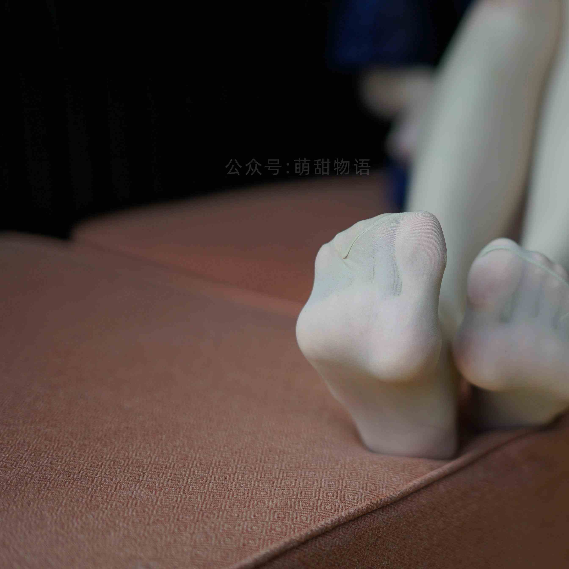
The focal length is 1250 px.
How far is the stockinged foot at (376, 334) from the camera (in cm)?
76.5
